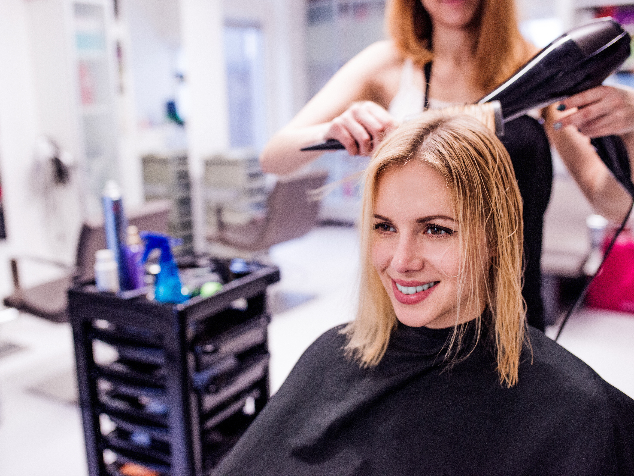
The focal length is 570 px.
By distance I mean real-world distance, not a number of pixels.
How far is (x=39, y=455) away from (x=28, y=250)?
1.56 metres

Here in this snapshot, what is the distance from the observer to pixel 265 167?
106 cm

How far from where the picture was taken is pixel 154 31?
371 centimetres

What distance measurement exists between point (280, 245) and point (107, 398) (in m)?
3.11

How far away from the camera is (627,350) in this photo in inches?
42.9

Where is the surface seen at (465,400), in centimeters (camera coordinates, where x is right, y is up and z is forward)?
(22, -24, 84)

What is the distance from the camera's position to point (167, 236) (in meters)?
1.57

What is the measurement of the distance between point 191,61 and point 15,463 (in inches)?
107

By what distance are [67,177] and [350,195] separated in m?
2.03

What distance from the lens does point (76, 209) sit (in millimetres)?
3491

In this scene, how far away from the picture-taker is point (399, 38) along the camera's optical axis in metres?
1.01

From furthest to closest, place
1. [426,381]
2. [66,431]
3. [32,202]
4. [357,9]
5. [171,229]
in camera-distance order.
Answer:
[357,9], [171,229], [32,202], [66,431], [426,381]

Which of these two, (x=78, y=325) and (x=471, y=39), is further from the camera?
(x=78, y=325)

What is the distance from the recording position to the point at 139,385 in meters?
1.54

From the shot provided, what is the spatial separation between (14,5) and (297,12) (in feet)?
9.12

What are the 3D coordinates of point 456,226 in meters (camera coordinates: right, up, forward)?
(0.19, 0.02, 0.76)

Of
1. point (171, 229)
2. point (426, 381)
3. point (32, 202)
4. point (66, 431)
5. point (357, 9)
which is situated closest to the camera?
point (426, 381)

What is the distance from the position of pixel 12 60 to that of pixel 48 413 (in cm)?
192

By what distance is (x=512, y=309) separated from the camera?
805mm

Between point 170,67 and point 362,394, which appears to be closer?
point 362,394

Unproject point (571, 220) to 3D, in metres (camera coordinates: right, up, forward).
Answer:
(1.37, 0.10, 3.08)

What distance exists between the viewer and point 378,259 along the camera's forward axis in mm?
839

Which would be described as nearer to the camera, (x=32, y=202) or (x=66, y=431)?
(x=66, y=431)
